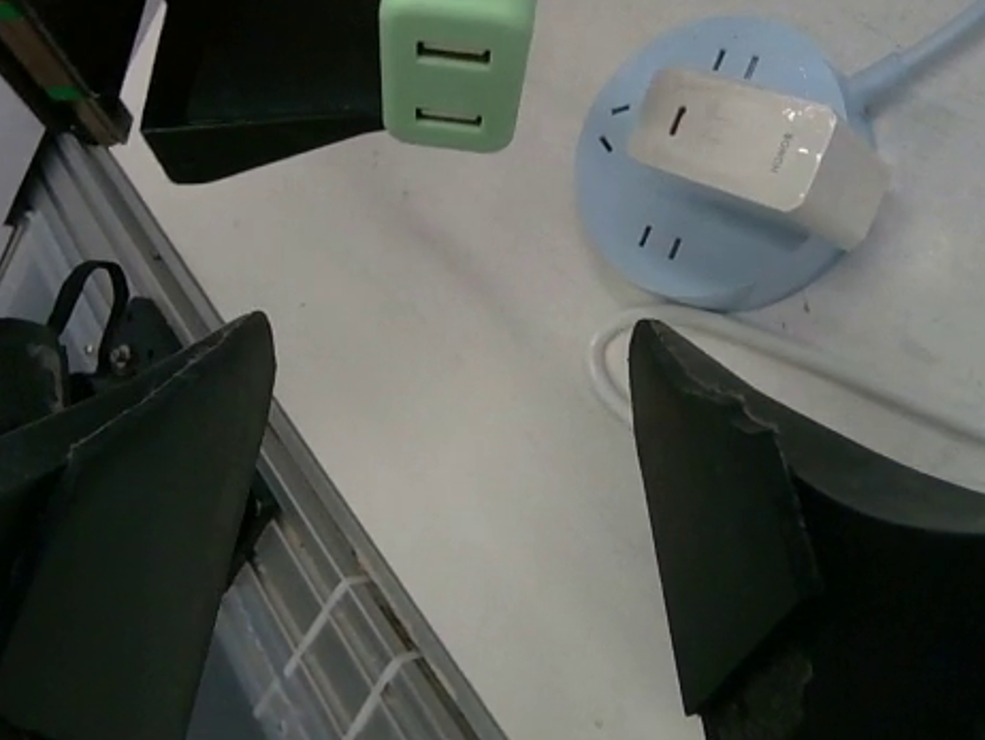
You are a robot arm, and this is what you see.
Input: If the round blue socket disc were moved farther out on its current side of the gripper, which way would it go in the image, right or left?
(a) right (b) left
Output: a
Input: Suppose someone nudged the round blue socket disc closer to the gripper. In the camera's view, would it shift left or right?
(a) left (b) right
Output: a
